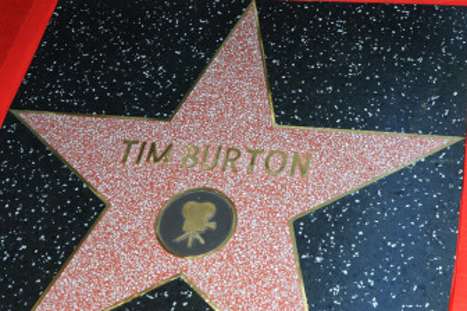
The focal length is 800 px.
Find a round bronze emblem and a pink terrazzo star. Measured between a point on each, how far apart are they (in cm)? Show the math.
Round bronze emblem: pixel (196, 222), depth ~ 136.0 cm
Pink terrazzo star: pixel (245, 179), depth ~ 138.1 cm
Offset across the image ~ 11.1 cm
Depth offset = 138.1 - 136.0 = 2.1 cm
Distance = sqrt(offset across the image**2 + depth offset**2) = sqrt(11.1**2 + 2.1**2) = 11.3 cm
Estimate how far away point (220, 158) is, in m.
1.41
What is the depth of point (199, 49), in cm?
153.4
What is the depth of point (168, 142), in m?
1.45
